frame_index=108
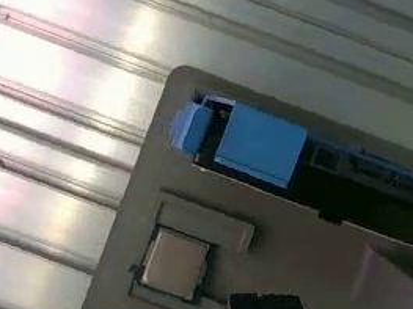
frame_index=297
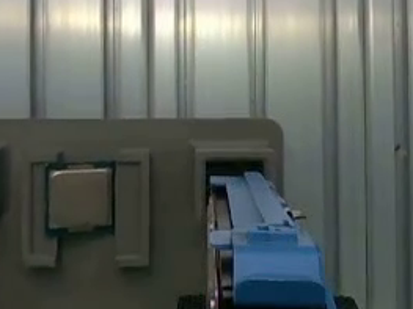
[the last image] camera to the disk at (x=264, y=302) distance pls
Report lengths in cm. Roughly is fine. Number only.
12
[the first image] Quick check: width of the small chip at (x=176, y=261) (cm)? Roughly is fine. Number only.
3
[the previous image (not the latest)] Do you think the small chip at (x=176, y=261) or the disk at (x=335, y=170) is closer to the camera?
disk
